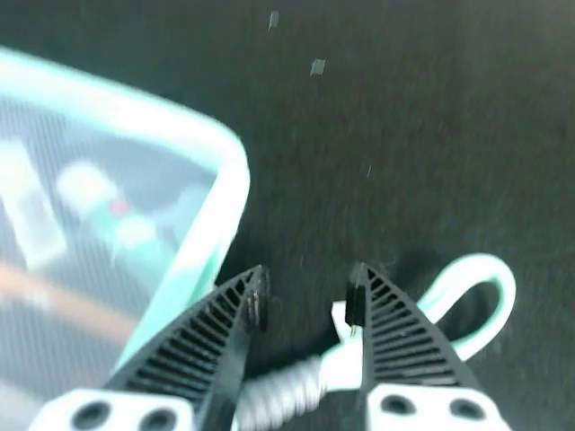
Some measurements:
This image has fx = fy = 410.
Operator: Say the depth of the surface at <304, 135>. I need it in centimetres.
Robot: ~24.0 cm.
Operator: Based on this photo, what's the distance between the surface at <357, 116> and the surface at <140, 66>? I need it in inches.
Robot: ~5.4 in.
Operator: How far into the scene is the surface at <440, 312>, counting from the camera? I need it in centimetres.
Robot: ~18.6 cm.
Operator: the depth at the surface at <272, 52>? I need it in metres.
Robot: ~0.271 m.
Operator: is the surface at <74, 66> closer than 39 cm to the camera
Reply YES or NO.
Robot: YES.
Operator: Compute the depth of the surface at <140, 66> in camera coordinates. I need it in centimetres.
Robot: ~24.8 cm.
